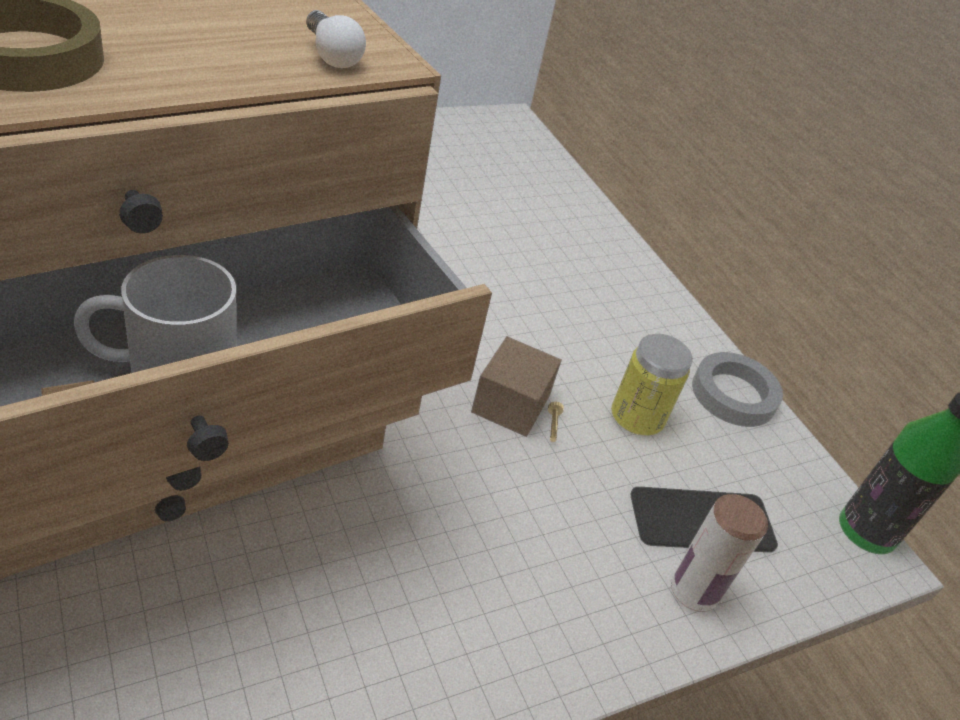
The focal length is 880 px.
How much distance separates the camera from the mug at [167, 300]?
Answer:
27.3 inches
In this picture, how far from the camera is the spot at pixel [211, 381]?
Answer:
23.4 inches
Tell me how far into the scene the can at [718, 552] sits, measured from the camera.
Answer:
32.9 inches
Where along the depth axis is the bulb at [337, 38], counting from the camera?
Answer:
25.4 inches
From where this photo was taken, how far away is the spot at pixel [656, 401]?
Answer:
40.4 inches
Camera-to-box at [515, 386] range?
Answer:
39.5 inches
What depth does the camera see the spot at pixel [645, 379] at?
Answer:
39.8 inches
Is the spot at pixel [359, 371] nearer to the camera than the spot at pixel [562, 465], or the other way round?
Answer:
the spot at pixel [359, 371]
